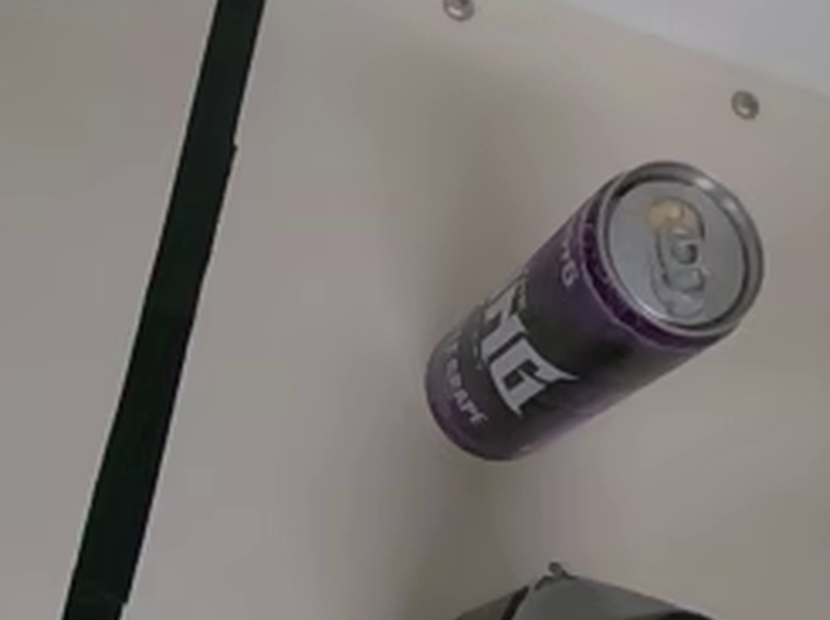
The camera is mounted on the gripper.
What width must the gripper clear to close on the purple can in centimetres? Digits only. Answer: 5.1
